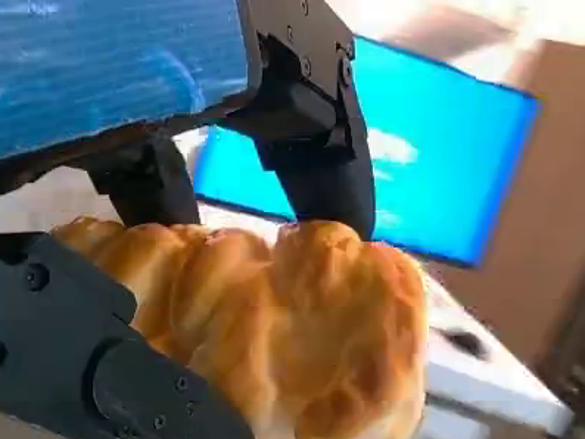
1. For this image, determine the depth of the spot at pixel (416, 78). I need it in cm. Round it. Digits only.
101
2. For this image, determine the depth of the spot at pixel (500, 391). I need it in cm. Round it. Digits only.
94
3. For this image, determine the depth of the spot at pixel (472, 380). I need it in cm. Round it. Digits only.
94
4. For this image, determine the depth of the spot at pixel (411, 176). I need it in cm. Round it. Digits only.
103
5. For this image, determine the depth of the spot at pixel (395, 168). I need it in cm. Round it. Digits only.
103
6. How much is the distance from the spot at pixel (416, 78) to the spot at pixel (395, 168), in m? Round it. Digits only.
0.15
